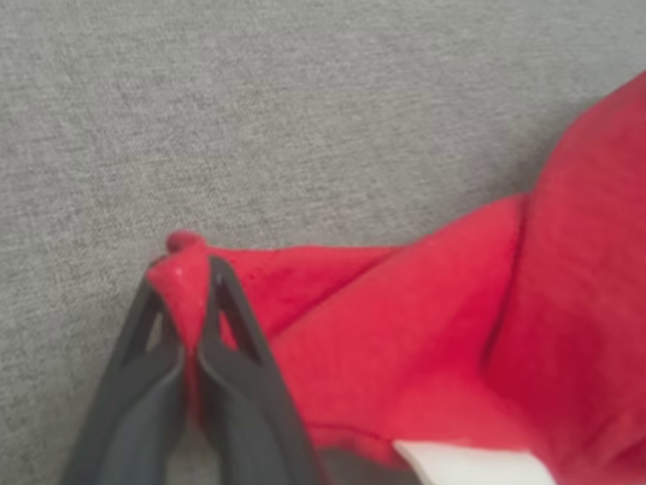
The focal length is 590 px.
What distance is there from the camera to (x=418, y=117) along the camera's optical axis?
194mm

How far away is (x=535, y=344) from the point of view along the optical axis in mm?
135

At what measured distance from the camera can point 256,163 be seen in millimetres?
154

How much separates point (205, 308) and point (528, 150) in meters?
0.151

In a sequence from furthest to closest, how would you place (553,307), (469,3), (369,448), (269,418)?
(469,3) > (553,307) > (369,448) > (269,418)

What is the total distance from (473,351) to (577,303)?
0.023 m

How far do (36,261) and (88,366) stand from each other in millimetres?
25

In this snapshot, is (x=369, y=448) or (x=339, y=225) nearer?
(x=369, y=448)

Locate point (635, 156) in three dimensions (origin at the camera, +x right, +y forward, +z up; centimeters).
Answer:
(6.8, 14.6, 1.9)

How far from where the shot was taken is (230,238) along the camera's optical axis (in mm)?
138

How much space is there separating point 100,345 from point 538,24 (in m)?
0.236

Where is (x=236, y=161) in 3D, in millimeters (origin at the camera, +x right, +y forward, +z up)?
(-22, 152, 21)

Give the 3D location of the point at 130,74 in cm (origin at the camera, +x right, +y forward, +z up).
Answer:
(-5.2, 15.4, 4.6)

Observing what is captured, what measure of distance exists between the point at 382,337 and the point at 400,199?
5.8 centimetres

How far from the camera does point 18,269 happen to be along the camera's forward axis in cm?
11.1

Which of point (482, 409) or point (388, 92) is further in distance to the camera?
point (388, 92)

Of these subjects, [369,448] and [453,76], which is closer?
[369,448]

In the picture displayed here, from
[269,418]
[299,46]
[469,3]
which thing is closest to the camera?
[269,418]

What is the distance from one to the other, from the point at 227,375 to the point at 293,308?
52 mm

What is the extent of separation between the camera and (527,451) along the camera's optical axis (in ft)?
0.407

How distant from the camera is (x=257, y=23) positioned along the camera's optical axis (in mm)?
189

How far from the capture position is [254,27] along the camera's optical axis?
18.8cm

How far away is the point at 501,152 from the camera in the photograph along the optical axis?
200 millimetres
